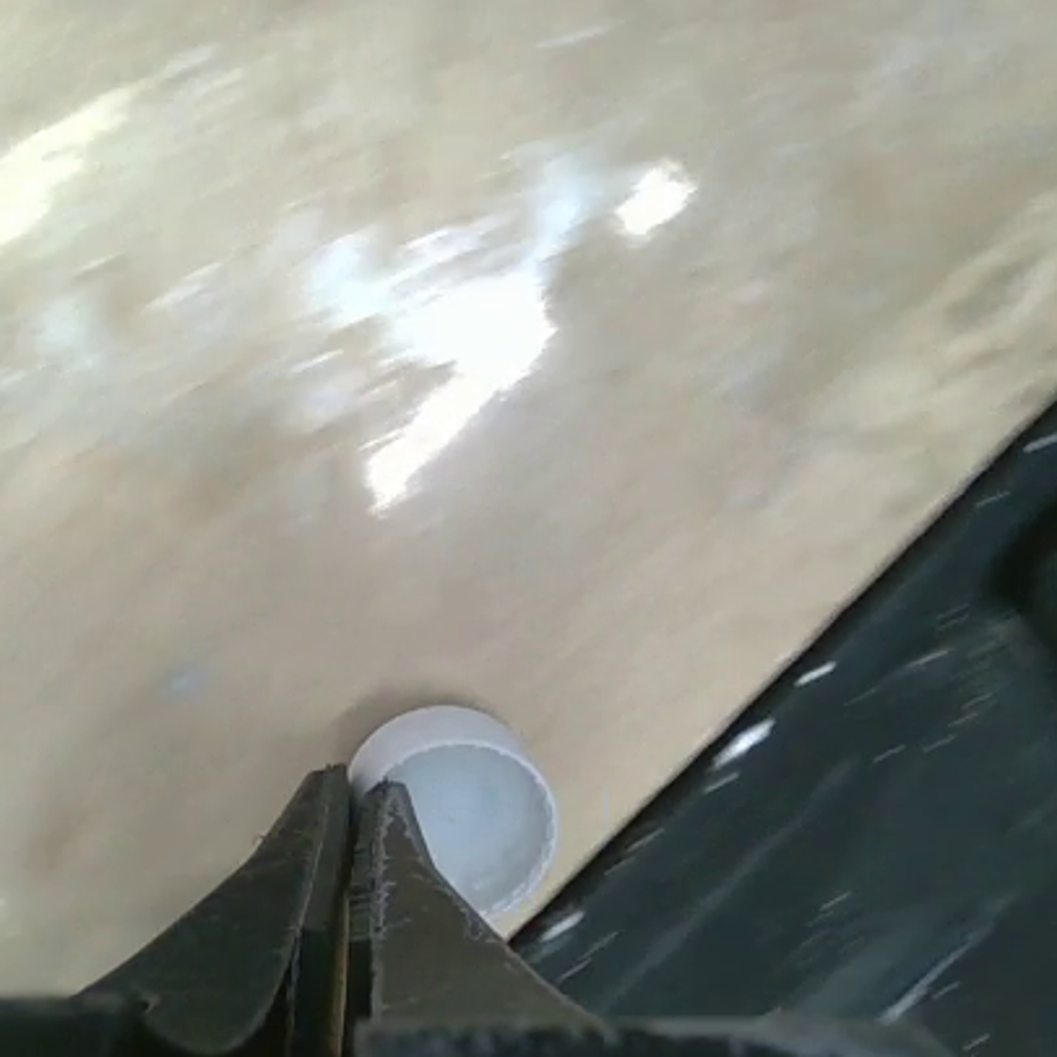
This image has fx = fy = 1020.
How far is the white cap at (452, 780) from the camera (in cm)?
15.7
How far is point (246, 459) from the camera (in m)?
0.141
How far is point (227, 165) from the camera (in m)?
0.129
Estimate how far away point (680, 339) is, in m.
0.147
